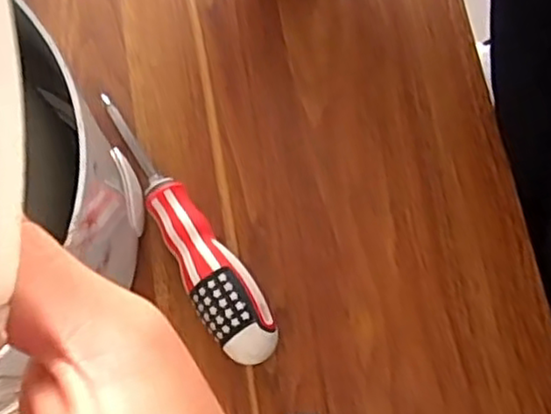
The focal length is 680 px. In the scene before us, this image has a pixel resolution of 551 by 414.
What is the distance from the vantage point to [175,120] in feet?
1.41

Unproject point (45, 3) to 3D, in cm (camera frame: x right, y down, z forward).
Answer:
(-15.4, -13.6, 45.5)

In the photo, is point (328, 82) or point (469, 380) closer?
point (469, 380)

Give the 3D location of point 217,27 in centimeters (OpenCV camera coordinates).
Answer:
(-3.8, -11.7, 44.5)

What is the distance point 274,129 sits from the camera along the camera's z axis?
43.1 centimetres

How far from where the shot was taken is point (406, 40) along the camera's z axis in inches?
17.64

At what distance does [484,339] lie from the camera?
0.40m

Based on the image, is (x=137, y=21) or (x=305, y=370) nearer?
(x=305, y=370)

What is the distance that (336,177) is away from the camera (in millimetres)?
425

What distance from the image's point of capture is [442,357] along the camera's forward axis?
1.299ft

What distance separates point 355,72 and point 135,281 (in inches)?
7.50

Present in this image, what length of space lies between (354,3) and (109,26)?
0.16m

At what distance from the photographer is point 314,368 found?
1.272 feet

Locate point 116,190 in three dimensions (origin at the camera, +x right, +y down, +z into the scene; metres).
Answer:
(-0.091, -0.009, 0.387)

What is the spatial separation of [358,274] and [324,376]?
0.06 metres

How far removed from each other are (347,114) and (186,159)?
0.347ft

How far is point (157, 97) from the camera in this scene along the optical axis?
0.43 metres

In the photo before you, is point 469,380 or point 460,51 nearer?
point 469,380

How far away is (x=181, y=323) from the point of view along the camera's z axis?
0.40m

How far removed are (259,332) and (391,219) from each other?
0.11 metres

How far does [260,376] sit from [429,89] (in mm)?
209
